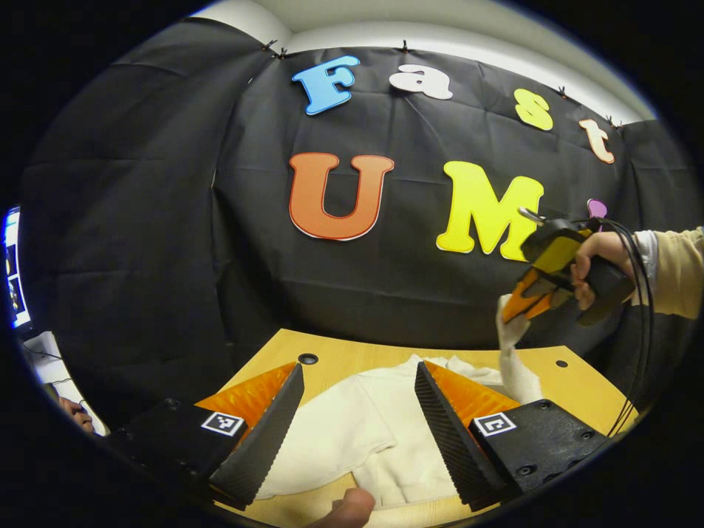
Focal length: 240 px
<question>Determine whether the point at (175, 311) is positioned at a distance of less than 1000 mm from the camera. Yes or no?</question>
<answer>Yes</answer>
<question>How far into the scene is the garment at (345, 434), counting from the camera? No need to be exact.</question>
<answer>About 296 mm</answer>
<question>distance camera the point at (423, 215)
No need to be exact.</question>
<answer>About 604 mm</answer>
